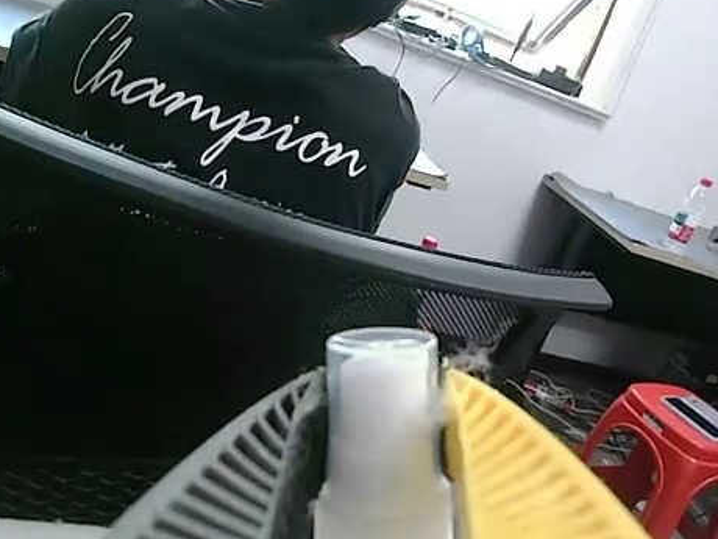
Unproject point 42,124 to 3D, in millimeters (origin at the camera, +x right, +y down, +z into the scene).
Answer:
(-168, -78, 386)

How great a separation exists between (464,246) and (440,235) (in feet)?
0.303

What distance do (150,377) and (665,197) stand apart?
2.149 meters

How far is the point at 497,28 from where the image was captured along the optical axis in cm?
210.8

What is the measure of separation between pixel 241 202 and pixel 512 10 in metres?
1.930

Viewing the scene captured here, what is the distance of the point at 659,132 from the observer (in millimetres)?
2225

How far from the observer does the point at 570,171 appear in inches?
87.39

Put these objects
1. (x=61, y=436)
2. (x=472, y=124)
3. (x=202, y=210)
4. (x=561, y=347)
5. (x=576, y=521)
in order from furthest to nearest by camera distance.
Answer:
(x=561, y=347) > (x=472, y=124) > (x=61, y=436) > (x=202, y=210) > (x=576, y=521)

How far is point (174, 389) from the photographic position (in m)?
0.578

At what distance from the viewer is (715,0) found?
6.840ft

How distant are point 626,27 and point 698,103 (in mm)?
359

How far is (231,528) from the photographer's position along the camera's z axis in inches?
3.52

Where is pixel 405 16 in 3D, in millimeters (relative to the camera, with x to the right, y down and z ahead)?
(132, -727, 1996)

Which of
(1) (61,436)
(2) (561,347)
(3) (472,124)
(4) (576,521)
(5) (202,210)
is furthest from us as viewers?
(2) (561,347)

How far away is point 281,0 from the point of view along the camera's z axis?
731 mm

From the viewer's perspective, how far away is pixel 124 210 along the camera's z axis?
1.503 feet

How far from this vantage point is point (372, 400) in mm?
121

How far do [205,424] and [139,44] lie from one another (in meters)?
0.363

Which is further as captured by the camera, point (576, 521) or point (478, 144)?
point (478, 144)

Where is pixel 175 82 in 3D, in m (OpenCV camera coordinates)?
(-0.176, -0.181, 0.686)

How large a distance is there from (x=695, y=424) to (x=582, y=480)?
1.755m

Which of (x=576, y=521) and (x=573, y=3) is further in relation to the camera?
(x=573, y=3)

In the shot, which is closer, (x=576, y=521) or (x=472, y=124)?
(x=576, y=521)
